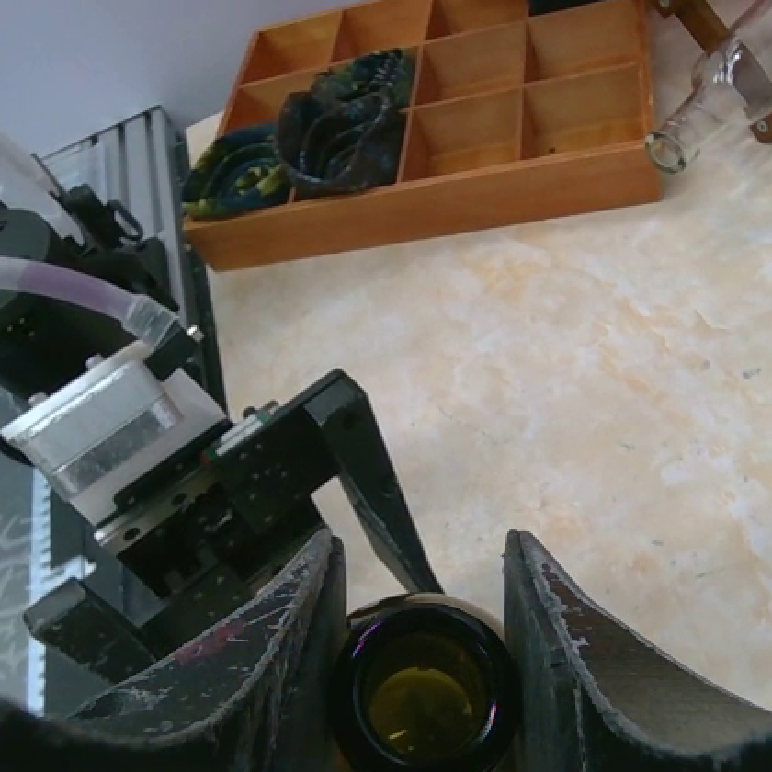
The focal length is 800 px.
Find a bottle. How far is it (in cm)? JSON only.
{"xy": [421, 688], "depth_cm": 12.2}
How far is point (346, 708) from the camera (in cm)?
11.9
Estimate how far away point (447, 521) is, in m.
0.455
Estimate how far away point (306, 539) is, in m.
0.348
